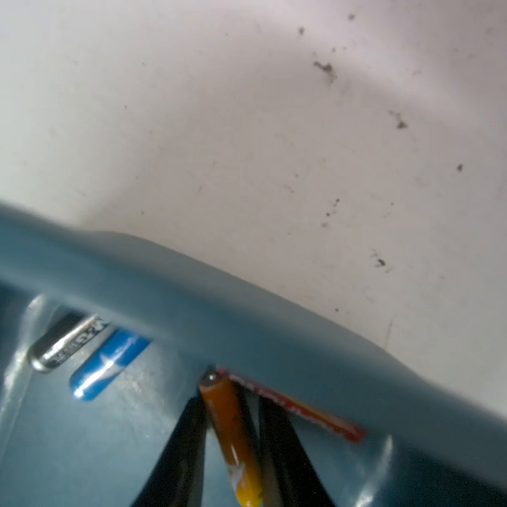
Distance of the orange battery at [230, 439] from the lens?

approximately 86 mm

